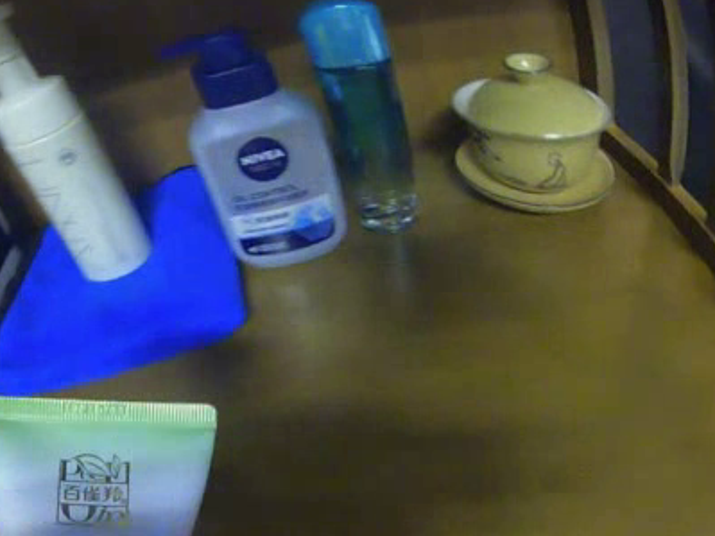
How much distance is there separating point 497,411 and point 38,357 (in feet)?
0.65

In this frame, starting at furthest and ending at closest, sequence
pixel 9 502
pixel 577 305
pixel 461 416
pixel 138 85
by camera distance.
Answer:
pixel 138 85 → pixel 577 305 → pixel 461 416 → pixel 9 502

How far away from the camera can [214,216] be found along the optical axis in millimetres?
303

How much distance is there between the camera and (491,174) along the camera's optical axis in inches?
11.69

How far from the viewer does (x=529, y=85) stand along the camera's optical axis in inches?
10.65

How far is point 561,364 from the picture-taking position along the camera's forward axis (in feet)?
0.72

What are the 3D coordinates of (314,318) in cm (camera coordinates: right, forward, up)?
(-1.8, 25.2, -2.4)

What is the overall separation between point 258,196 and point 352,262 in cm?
5.7

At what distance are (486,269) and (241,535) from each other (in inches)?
6.53

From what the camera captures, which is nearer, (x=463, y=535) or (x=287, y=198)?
(x=463, y=535)

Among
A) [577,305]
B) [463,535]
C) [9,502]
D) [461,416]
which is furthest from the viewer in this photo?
[577,305]

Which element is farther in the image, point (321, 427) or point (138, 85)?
point (138, 85)

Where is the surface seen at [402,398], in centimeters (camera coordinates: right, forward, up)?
(1.8, 21.4, -5.3)

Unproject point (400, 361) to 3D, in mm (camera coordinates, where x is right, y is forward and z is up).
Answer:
(18, 229, -40)

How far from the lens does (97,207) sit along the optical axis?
260 mm

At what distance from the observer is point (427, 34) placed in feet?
0.97

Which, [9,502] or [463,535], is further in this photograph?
[463,535]

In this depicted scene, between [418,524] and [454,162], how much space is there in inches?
9.02

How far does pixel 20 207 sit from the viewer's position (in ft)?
1.07

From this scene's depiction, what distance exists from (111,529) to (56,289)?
216mm

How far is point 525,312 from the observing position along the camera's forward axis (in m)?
0.24

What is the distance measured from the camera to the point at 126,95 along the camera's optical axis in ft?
0.96

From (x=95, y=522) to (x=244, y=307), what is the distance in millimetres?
172
